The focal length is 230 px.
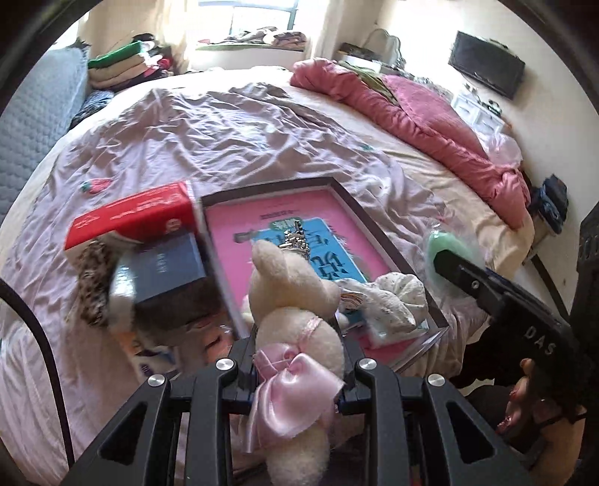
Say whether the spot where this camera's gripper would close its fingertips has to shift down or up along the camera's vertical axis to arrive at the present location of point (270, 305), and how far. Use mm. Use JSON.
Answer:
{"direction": "up", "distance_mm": 18}

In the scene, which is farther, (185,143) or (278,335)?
(185,143)

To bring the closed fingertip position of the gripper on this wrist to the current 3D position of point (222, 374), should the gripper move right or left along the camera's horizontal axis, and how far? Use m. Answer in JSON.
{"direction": "left", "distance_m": 0.026}

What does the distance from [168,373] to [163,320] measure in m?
0.057

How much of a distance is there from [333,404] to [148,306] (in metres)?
0.190

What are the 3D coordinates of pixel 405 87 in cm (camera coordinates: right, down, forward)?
(53.3, -85.9, 79.3)

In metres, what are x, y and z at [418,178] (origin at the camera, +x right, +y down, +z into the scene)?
(0.315, -0.215, 0.512)

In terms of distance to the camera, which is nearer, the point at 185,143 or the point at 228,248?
the point at 228,248

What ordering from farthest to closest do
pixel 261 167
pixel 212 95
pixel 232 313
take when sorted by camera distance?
pixel 212 95 → pixel 261 167 → pixel 232 313

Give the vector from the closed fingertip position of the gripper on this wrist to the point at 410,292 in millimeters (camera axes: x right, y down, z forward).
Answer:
(116, -3, 83)

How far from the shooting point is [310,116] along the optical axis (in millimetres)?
613

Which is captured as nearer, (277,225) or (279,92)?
(277,225)

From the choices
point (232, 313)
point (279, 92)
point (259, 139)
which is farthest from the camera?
point (279, 92)

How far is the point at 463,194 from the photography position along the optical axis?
53.6cm

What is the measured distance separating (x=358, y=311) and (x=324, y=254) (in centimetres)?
9.1

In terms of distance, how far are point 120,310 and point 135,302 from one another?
18 millimetres

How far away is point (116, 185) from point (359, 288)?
0.478 m

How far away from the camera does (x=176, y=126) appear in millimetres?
456

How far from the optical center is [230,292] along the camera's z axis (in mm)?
250

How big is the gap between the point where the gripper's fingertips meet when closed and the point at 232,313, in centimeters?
9.9

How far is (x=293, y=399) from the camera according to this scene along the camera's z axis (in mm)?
60

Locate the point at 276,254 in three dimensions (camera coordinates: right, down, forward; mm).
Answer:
(-8, -3, 86)

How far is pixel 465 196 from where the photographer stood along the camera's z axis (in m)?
0.531

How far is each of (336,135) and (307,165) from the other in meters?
0.248

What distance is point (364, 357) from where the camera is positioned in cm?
8.3

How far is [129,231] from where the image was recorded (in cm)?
19.9

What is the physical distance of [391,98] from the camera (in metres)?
0.810
